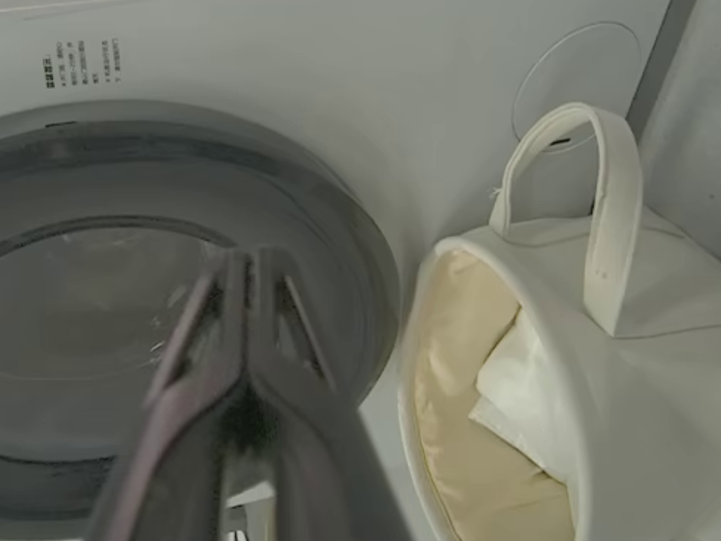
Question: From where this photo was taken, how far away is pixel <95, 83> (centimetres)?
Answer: 42.6

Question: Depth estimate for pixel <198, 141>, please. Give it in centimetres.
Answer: 43.9

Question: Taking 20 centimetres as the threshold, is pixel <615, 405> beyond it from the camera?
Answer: Yes.

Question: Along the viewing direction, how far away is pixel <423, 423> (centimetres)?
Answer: 61.3

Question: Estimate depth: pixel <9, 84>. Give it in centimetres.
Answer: 40.9

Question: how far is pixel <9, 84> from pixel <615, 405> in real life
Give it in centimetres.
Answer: 38.1

